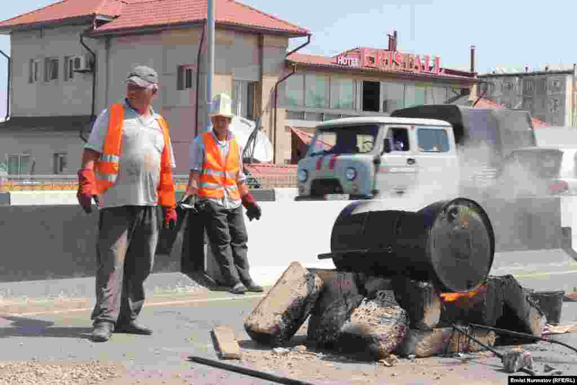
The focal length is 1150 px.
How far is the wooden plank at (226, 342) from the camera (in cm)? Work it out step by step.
Endpoints: (219, 325), (232, 359)
Actual size ≈ 24.1 cm
Size in pixels = √((232 − 219)² + (359 − 325)²) = 36 px
Distance = focal length × actual size / size in pixels = 1150 × 24.1 / 36 = 769.9 cm
